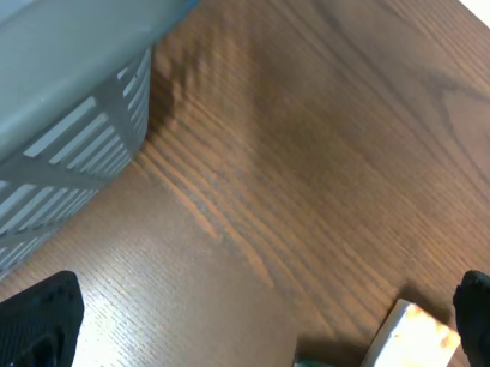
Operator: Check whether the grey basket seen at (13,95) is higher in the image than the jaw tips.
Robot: Yes.
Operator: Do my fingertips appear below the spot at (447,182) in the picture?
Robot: Yes.
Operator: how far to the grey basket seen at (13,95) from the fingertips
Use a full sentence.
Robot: Right now, the grey basket seen at (13,95) is 0.070 m from the gripper tips.
